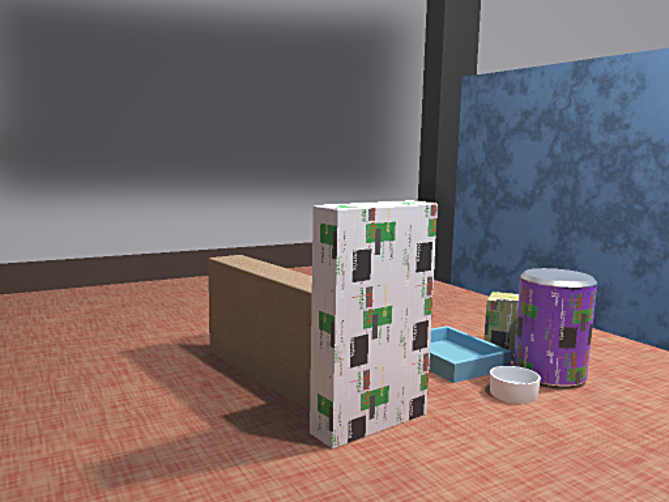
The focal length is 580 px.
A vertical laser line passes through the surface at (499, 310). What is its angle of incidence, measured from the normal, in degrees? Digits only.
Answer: 90
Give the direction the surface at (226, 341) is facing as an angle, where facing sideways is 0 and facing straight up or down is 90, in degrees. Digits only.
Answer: 0
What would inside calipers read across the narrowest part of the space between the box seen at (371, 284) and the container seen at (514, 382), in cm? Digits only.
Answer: 8.1
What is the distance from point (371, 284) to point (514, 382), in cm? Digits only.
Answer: 22.6
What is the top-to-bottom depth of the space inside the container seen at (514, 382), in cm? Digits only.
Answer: 1.5
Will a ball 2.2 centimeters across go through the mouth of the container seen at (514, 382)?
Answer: yes
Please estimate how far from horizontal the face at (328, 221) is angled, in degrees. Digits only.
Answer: 90
